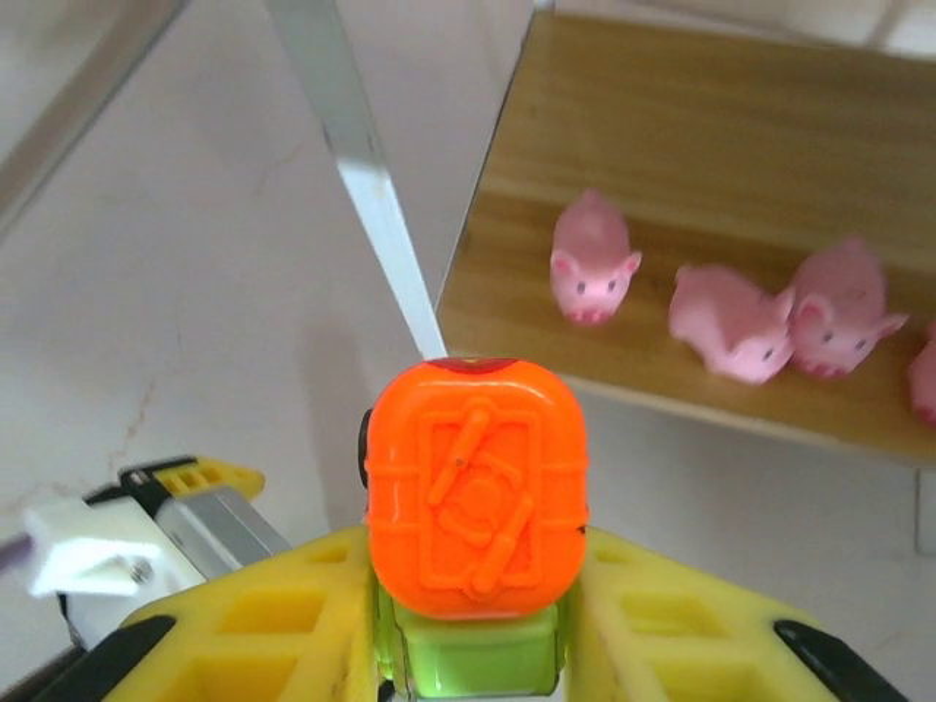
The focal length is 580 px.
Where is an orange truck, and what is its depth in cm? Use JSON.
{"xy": [476, 505], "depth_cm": 6.8}
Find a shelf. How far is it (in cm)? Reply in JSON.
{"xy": [688, 146], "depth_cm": 25.9}
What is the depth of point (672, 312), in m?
0.22
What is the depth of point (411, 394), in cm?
6.8
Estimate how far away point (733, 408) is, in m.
0.21
